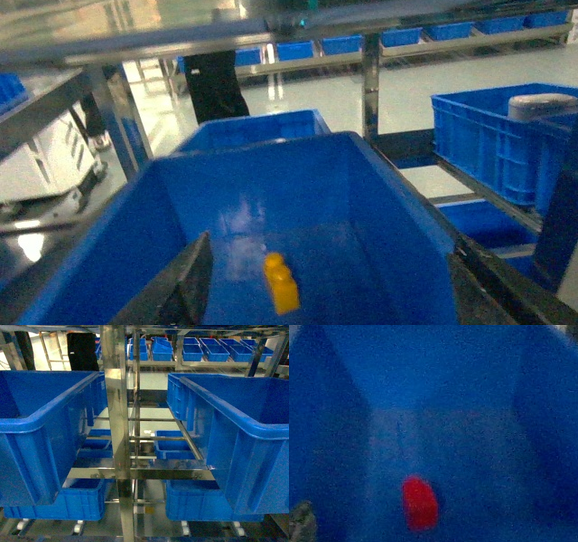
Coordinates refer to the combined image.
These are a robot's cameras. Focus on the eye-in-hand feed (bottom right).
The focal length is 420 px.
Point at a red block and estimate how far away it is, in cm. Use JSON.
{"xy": [419, 503], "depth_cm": 45.0}
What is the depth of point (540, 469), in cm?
55.8
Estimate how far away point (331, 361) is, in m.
0.624
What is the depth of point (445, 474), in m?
0.547
